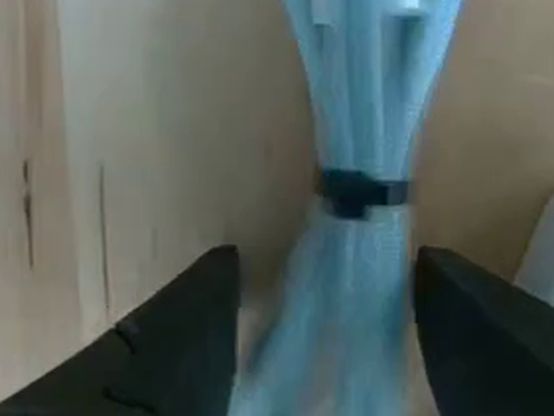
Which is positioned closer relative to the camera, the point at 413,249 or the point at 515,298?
the point at 515,298

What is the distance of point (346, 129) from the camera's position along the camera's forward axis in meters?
0.09

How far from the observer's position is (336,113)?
9.1 centimetres

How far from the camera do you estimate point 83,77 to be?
3.93 inches

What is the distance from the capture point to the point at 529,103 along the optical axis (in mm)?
100

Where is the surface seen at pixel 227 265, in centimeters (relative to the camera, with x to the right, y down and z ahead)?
(-0.7, 0.8, 9.7)

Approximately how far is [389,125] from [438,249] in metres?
0.03

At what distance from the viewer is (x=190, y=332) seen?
0.07 meters

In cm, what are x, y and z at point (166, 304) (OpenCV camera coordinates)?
(-1.4, 1.2, 8.2)

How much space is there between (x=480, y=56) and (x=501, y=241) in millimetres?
30

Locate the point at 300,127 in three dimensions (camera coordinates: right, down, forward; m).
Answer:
(0.004, -0.013, 0.101)

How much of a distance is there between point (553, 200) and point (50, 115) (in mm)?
81

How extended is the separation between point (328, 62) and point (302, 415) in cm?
5.6

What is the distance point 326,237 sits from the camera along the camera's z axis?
96 millimetres

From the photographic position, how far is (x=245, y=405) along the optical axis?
10.6cm

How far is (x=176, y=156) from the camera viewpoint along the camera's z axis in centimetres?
10.2

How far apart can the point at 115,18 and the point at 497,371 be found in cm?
7.4

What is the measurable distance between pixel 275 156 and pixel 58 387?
0.05m

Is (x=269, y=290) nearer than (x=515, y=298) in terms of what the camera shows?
No

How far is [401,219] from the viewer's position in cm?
9.5
